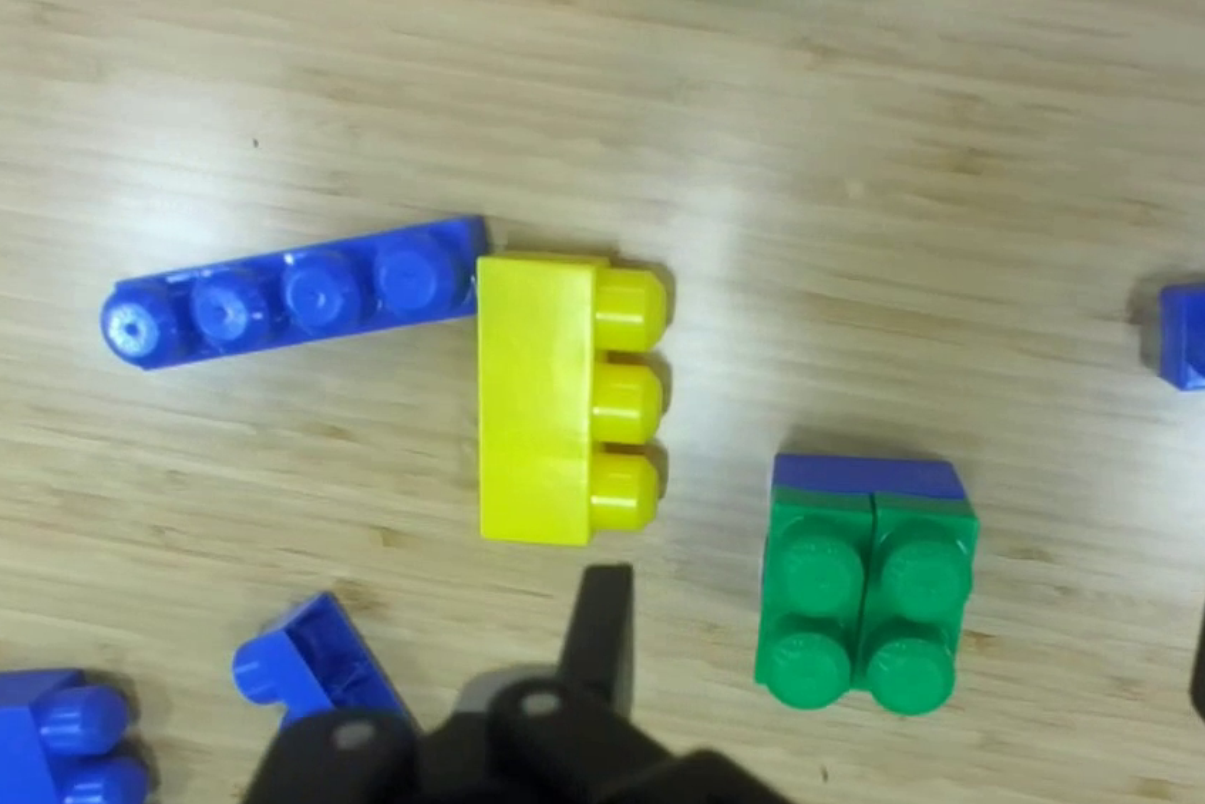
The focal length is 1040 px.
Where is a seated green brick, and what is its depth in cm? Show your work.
Location: (821, 525)
Opposite edges: (798, 708), (825, 494)
Size in the image = sqrt((825 - 798)^2 + (708 - 494)^2) = 216 px
Actual size: about 6.6 cm
Depth = focal length * actual size / size in the image = 1040 * 6.6 / 216 = 31.8 cm
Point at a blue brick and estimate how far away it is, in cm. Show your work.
Location: (384, 281)
Opposite edges: (102, 334), (474, 264)
Size in the image = sqrt((474 - 102)^2 + (334 - 264)^2) = 379 px
Actual size: about 12.3 cm
Depth = focal length * actual size / size in the image = 1040 * 12.3 / 379 = 33.8 cm
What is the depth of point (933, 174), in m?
0.343
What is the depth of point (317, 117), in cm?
35.0
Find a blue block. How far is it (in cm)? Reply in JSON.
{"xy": [36, 725], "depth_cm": 39.6}
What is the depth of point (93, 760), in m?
0.417
